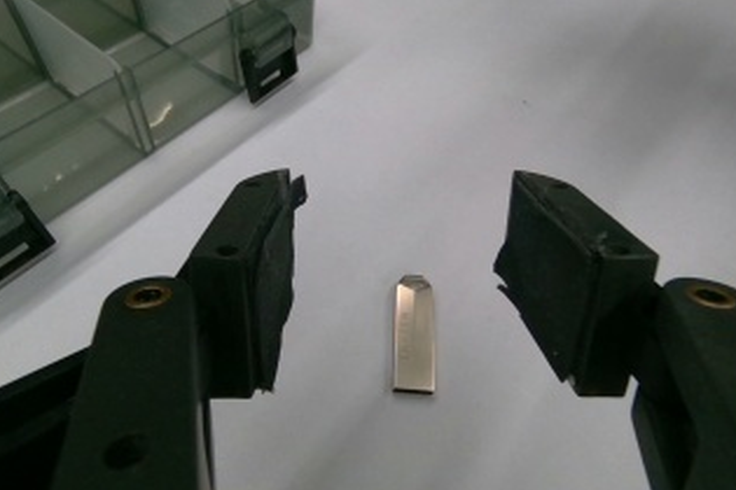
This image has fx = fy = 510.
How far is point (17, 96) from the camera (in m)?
0.20
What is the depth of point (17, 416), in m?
0.06
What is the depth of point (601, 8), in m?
0.29
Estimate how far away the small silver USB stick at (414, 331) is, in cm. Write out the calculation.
True size ≈ 3.7 cm
Edge pixels: (414, 276), (414, 390)
Size in pixels = 390 − 276 = 114 px
Depth = focal length × true size ÷ size in pixels = 510 × 3.7 ÷ 114 = 16.6 cm
